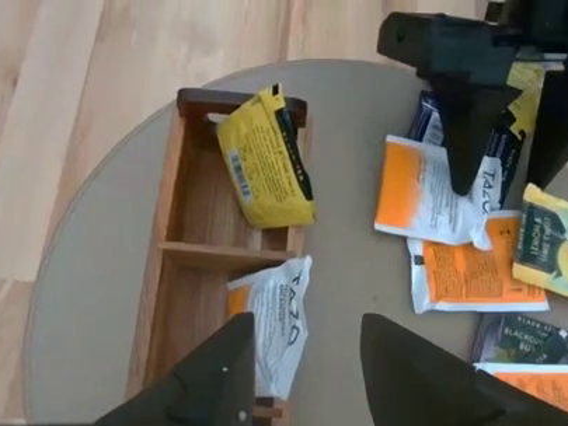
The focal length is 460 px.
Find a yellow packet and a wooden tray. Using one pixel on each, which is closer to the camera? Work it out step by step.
Yellow packet: pixel (257, 132), depth ≈ 22.6 cm
Wooden tray: pixel (201, 201), depth ≈ 28.3 cm
Depths: 22.6 < 28.3
Closer: yellow packet
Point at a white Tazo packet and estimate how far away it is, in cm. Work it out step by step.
Pixel: (425, 212)
Edge pixels: (382, 183), (498, 204)
Apparent size = √((498 - 382)² + (204 - 183)²) = 118 px
Real size ≈ 7.8 cm
Depth = focal length · real size / apparent size = 460 · 7.8 / 118 = 30.4 cm
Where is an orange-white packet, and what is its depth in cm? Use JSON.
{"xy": [463, 282], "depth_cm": 27.6}
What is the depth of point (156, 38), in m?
0.323
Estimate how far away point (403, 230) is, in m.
0.281
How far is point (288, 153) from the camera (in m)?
0.215
